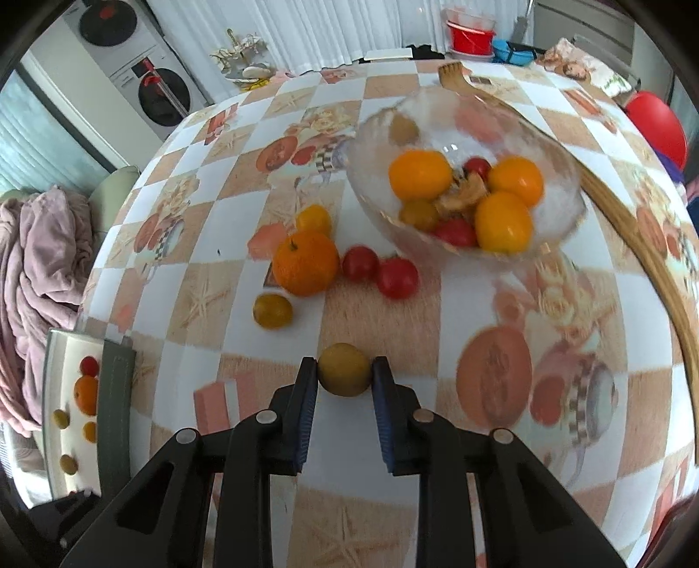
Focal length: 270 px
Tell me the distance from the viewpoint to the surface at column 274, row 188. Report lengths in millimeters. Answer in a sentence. The range from the camera to the surface at column 274, row 188 is 198mm.
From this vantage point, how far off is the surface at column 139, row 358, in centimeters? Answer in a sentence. The range from the camera to the surface at column 139, row 358 is 17.6cm.
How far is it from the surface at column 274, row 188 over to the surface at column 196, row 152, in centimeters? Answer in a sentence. The real-world distance between the surface at column 274, row 188 and the surface at column 196, row 152 is approximately 18.8cm.
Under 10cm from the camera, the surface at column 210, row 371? No
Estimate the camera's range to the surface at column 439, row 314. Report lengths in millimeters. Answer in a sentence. From the lens, the surface at column 439, row 314 is about 131mm away.
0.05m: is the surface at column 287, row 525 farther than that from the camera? Yes
